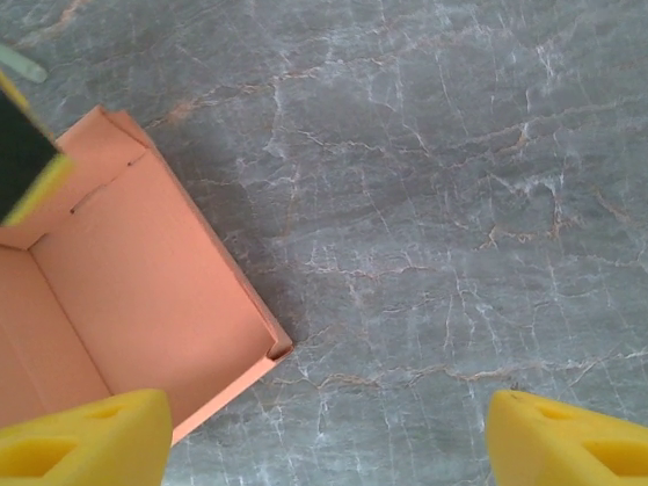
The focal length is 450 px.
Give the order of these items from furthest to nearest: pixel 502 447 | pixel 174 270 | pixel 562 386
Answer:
pixel 174 270 > pixel 562 386 > pixel 502 447

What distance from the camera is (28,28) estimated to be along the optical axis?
0.302 metres

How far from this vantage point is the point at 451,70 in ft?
0.807

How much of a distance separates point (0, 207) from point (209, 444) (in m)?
0.153

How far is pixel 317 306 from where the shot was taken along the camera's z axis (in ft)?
0.787

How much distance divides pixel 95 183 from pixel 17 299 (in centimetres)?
7.6

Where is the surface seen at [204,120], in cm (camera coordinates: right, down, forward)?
(-7.1, -7.3, 26.8)

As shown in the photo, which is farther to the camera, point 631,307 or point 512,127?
point 512,127

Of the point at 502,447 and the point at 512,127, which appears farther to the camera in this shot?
the point at 512,127

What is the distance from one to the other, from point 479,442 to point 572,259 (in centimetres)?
10.0

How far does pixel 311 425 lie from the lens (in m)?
0.231

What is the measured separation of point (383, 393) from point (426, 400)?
21 millimetres

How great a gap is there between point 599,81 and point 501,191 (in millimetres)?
77

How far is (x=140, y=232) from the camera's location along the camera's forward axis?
0.264m

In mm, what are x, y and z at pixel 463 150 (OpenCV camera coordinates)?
(74, -49, 239)

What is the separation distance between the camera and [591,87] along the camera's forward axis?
23.2 cm

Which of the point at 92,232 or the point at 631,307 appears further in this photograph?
the point at 92,232

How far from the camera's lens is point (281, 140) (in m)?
0.257

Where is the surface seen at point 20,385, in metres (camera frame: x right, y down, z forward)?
(-0.145, 0.068, 0.215)

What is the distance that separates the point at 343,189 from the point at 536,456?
0.186 meters

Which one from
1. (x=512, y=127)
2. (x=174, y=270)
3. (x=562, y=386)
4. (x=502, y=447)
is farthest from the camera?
(x=174, y=270)

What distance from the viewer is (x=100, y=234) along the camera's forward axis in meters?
0.268

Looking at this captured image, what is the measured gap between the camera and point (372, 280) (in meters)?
0.237
